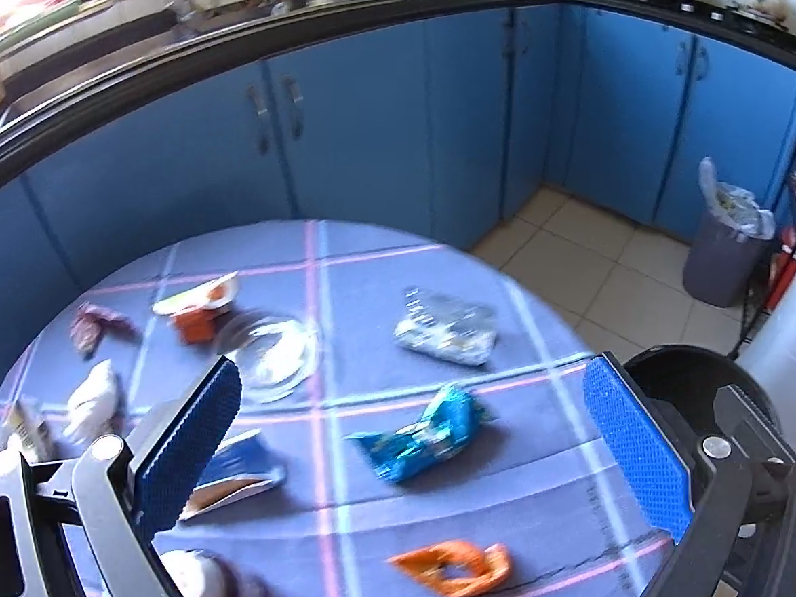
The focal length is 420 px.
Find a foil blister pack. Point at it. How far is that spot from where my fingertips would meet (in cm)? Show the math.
Where the fingertips would meet: at (410, 357), depth ≈ 13.1 cm
Foil blister pack: at (447, 330), depth ≈ 32.3 cm
Forward = object depth - fingertip depth = 32.3 - 13.1 = 19.2 cm
Right of the fingertips ≈ 2.9 cm
Down from the fingertips ≈ 3.0 cm
Straight-line distance = sqrt(forward^2 + right^2 + down^2) = sqrt(19.2^2 + 2.9^2 + 3.0^2) = 19.6 cm
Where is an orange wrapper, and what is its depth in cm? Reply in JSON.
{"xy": [457, 561], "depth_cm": 18.1}
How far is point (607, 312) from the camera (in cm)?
111.1
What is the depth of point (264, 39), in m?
0.528
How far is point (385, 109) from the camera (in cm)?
77.9
